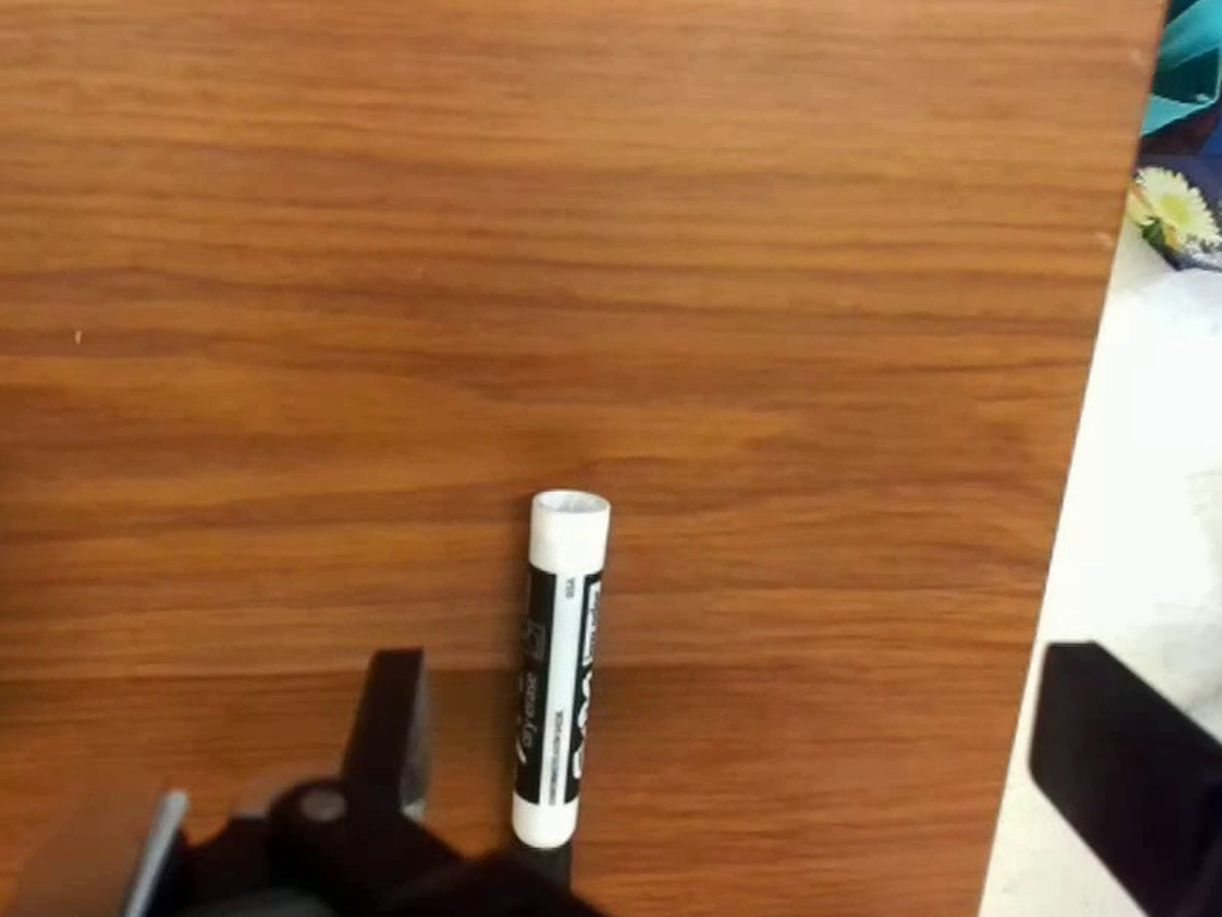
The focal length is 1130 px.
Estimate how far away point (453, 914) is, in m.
0.092
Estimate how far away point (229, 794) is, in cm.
29.2
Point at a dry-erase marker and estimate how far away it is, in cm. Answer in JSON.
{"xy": [571, 512], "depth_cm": 25.9}
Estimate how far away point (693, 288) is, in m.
0.259
